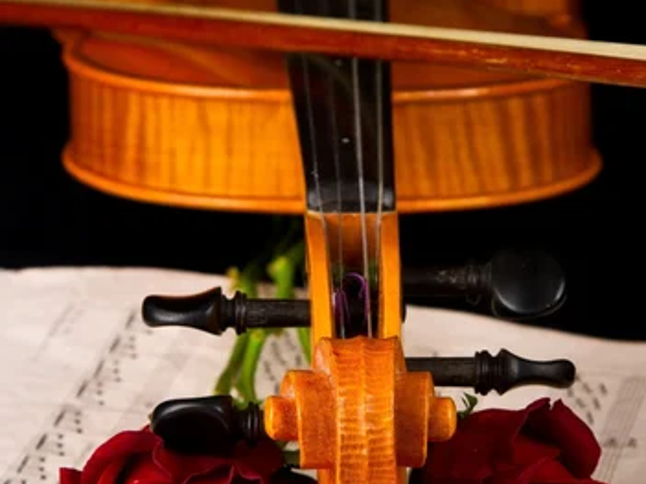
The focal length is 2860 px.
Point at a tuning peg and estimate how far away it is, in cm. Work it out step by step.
Pixel: (223, 311)
Edge pixels: (142, 310), (310, 315)
Apparent size = √((310 - 142)² + (315 - 310)²) = 168 px
Physical size ≈ 4.9 cm
Distance = focal length · physical size / apparent size = 2860 · 4.9 / 168 = 83.4 cm
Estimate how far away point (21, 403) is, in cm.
103.6
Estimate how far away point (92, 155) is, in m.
1.19
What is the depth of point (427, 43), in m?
0.90
